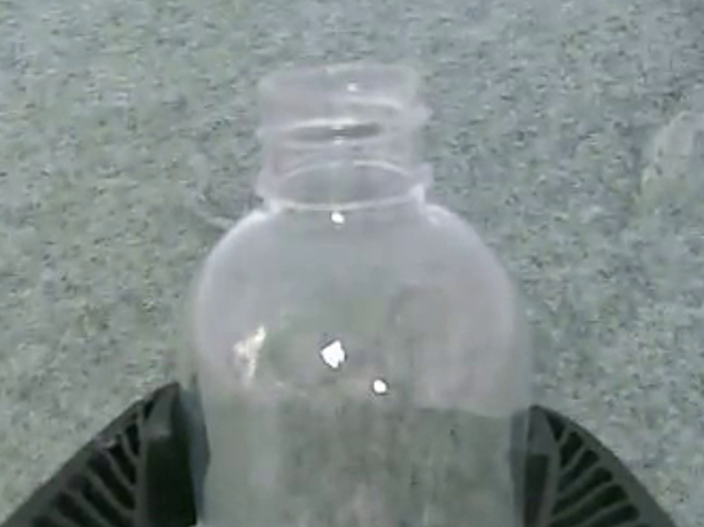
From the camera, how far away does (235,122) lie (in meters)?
0.344

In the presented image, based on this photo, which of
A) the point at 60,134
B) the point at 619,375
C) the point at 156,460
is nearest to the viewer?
the point at 156,460

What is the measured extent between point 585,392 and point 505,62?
13.9 cm

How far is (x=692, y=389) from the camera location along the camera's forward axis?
0.893 ft

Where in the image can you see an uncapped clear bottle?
[349,273]

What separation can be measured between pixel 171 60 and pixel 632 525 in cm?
29.9

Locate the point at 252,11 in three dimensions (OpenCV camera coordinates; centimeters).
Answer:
(-4.0, -10.0, 37.9)

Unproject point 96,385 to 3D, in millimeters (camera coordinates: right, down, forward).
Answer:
(-75, 36, 287)

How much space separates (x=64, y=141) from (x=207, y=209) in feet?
0.210

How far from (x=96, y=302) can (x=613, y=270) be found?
0.162m

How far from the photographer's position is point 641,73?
0.348 m

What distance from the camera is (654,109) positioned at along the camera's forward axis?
0.336 meters

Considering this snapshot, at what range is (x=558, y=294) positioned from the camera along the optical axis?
0.964 feet

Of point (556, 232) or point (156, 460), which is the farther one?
point (556, 232)

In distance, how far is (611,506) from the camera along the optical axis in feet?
0.355

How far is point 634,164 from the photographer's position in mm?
322

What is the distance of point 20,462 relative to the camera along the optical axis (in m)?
0.275

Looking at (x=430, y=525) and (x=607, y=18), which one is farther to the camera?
(x=607, y=18)
